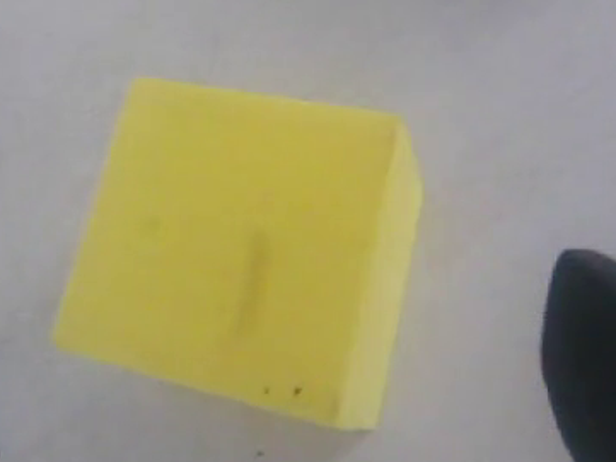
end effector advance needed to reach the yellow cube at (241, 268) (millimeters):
36
